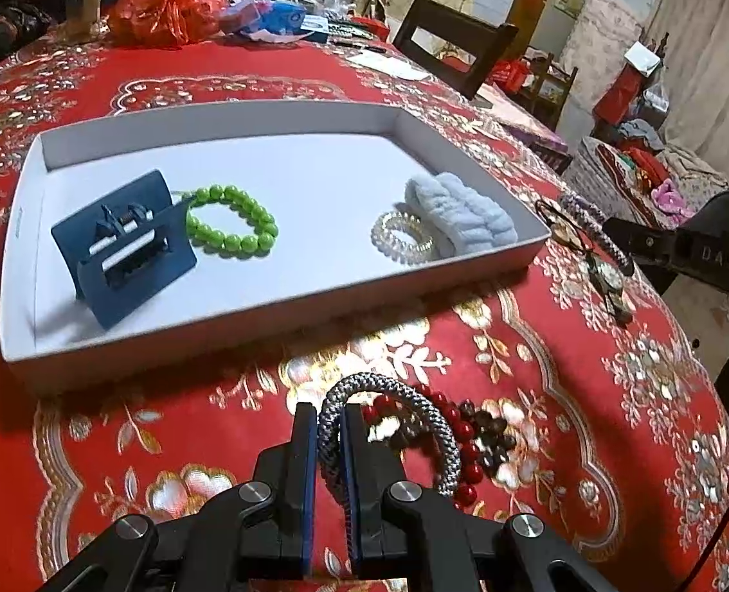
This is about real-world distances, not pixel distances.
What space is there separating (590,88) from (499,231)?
143.75 inches

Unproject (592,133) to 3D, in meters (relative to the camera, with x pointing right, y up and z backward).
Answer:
(2.043, 1.451, -2.885)

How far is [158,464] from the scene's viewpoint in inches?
5.04

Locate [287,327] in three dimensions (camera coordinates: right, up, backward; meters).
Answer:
(-0.036, -0.015, -0.183)

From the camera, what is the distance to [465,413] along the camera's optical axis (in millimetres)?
177

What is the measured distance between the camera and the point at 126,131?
24.6 centimetres

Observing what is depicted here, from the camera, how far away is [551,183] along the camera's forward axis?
467mm

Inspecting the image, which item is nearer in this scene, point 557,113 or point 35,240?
point 35,240

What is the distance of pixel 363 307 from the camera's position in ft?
0.68

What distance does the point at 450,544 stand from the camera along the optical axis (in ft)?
0.20

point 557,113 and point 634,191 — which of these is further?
point 557,113

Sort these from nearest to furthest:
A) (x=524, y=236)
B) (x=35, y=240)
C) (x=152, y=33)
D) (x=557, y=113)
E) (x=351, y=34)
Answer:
(x=35, y=240), (x=524, y=236), (x=152, y=33), (x=351, y=34), (x=557, y=113)

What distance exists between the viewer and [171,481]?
0.12m

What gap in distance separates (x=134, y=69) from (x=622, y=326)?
0.63 m

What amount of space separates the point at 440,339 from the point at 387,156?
0.20 meters

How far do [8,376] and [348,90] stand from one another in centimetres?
49.7

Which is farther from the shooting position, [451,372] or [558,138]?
[558,138]

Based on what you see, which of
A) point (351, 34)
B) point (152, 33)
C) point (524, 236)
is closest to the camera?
point (524, 236)

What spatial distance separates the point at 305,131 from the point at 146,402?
27.9cm

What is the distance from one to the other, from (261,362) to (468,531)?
12.8cm

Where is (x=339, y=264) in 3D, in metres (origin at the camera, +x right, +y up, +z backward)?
(-0.014, 0.019, -0.230)

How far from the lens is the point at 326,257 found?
0.760 feet

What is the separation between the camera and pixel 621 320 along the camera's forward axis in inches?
11.62
